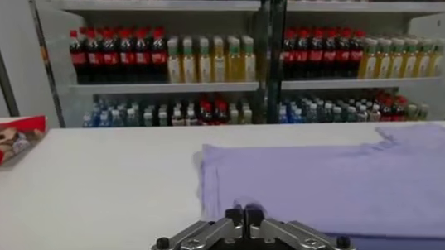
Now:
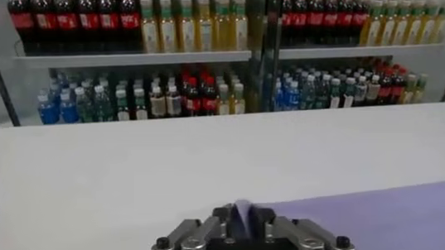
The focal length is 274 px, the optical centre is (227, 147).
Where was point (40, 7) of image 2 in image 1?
[92, 48]
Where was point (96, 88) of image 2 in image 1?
[128, 110]
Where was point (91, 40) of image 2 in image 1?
[128, 72]
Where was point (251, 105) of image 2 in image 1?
hidden
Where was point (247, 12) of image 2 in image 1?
[255, 51]
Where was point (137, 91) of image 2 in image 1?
[161, 114]
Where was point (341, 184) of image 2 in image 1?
[264, 165]
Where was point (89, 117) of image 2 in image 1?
hidden
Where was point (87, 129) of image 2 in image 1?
[116, 131]
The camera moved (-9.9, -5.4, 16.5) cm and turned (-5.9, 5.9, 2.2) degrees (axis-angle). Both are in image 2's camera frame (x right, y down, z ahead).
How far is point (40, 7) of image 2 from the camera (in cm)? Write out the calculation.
Match in image 1: (92, 48)
Lens distortion: small
With the camera's turn undone = (92, 48) rotated by (5.9, -5.9, -2.2) degrees = (43, 14)
Shift in y = 14 - 7 = 7 px, too small to triangulate
Depth ≈ 94.3 cm
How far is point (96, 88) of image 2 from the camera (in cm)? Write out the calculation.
Match in image 1: (128, 110)
Lens distortion: small
With the camera's turn undone = (128, 110) rotated by (5.9, -5.9, -2.2) degrees = (90, 83)
Shift in x = 90 - 96 = -6 px, too small to triangulate
Depth ≈ 111.1 cm
